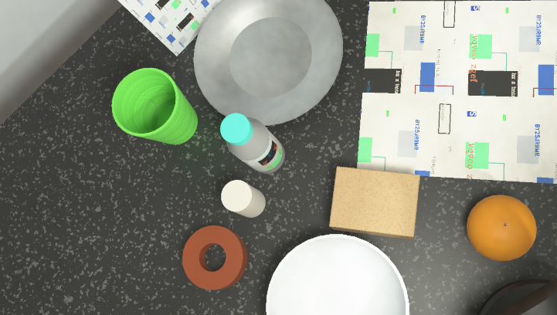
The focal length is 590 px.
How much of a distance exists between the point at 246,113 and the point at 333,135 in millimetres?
106

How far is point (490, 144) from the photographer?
64.8 centimetres

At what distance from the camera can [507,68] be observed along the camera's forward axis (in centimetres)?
66.1

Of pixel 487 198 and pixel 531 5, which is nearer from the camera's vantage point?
pixel 487 198

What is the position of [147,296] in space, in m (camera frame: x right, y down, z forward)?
(-0.153, 0.163, 0.701)

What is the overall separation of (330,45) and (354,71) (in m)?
0.04

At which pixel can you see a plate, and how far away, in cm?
[268,52], 72.6 cm

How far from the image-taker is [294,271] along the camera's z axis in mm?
641

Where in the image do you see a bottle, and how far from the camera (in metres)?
[253, 143], 0.597 metres

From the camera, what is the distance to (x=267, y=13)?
735 millimetres

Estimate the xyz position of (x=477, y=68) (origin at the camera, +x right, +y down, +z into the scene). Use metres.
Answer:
(0.226, -0.101, 0.669)

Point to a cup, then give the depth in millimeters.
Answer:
(153,107), 725 millimeters

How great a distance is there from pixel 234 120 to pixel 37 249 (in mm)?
340

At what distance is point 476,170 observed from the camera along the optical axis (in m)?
0.65

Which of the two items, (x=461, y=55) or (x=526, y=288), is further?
(x=461, y=55)

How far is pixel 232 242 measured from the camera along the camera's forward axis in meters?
0.67

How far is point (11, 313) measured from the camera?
28.94 inches

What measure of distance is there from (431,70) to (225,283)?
1.105 feet

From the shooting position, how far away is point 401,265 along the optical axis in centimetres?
64.4
